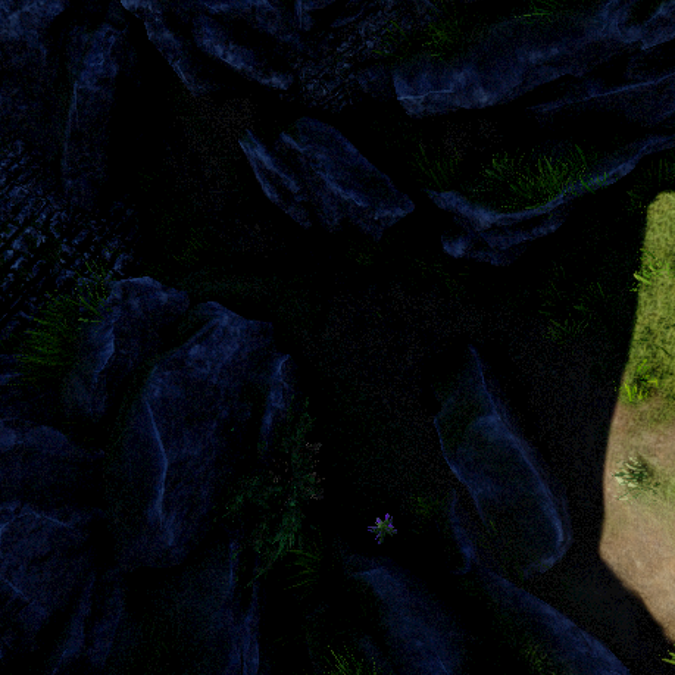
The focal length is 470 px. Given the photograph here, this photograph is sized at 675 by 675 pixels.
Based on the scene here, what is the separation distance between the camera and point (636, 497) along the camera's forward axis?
19.6ft

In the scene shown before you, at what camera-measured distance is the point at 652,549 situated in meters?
6.36

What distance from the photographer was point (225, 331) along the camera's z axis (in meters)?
8.58

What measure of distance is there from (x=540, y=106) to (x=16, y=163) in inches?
492

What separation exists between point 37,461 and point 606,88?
9799 mm

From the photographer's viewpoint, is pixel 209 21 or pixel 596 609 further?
pixel 209 21

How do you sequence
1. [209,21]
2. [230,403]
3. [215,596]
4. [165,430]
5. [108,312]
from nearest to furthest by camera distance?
[215,596]
[165,430]
[230,403]
[108,312]
[209,21]

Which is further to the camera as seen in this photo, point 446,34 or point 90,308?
point 90,308

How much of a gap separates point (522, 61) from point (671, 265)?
3.65 metres

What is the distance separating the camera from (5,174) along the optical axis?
38.4 feet

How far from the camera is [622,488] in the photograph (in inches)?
260

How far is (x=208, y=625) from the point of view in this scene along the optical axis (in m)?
6.32

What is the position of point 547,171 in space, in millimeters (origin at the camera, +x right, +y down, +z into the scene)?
(3303, -2625, 7145)

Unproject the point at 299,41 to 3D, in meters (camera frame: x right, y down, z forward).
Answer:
(-0.80, -6.23, 9.52)

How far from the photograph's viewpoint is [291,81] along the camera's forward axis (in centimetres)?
1042

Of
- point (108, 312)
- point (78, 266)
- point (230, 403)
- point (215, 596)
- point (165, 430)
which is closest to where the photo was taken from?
point (215, 596)

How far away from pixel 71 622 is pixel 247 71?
410 inches

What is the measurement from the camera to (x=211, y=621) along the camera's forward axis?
6351 millimetres

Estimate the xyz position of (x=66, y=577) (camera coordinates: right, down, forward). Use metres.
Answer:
(-3.52, 3.10, 6.45)

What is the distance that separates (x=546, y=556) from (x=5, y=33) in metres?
16.3

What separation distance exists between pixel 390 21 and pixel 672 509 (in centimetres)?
844

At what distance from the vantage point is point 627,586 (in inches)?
261

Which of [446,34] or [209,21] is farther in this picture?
[209,21]
